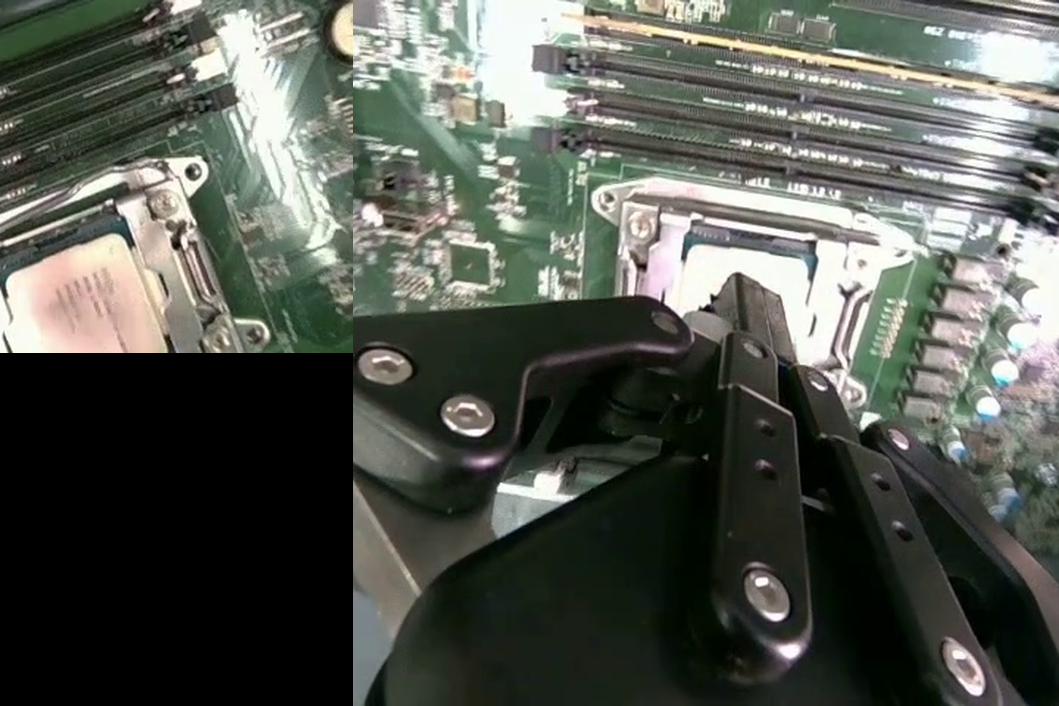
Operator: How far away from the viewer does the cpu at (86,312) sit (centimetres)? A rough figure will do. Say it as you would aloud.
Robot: nineteen centimetres
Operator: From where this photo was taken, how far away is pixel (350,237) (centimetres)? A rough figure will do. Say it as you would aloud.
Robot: twenty-one centimetres
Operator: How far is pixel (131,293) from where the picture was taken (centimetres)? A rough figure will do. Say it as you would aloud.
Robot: nineteen centimetres
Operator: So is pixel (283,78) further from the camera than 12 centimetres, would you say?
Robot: yes
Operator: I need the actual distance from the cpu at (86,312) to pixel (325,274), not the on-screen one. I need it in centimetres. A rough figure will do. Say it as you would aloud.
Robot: eight centimetres
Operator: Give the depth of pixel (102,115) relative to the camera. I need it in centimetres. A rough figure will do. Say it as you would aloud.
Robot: nineteen centimetres
